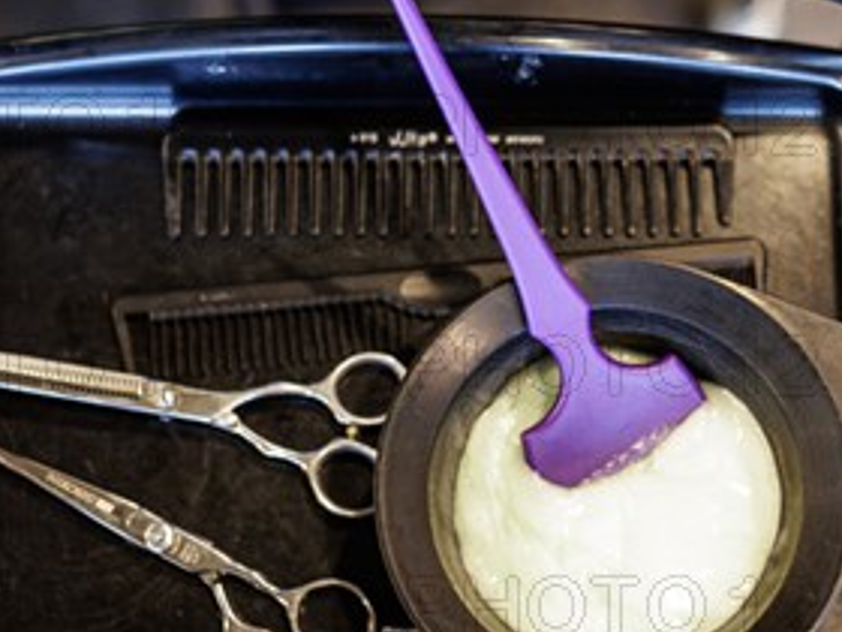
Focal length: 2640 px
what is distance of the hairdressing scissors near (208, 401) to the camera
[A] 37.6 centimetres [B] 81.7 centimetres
[B]
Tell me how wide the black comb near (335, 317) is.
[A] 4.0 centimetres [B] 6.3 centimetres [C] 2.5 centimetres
[C]
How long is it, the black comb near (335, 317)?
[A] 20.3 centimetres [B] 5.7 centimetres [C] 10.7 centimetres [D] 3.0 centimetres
[A]
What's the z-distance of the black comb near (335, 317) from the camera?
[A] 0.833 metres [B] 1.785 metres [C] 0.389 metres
[A]
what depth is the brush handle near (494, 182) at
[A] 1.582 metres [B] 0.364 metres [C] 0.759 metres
[C]
